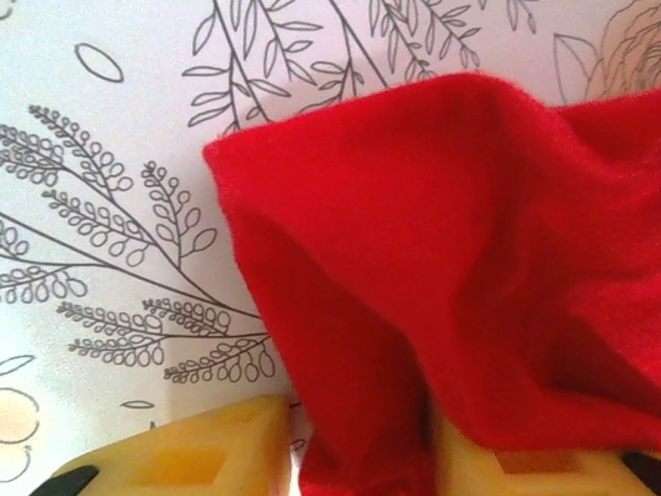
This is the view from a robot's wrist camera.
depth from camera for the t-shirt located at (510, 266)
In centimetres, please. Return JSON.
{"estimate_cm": 8.4}
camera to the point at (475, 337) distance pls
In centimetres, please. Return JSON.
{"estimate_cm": 8.3}
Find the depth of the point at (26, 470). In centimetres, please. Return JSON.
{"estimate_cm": 8.9}
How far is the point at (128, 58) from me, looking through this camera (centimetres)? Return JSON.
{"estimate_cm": 7.7}
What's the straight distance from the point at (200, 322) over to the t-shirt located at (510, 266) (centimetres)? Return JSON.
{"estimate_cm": 5.6}
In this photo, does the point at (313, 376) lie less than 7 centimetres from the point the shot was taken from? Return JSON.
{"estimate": false}
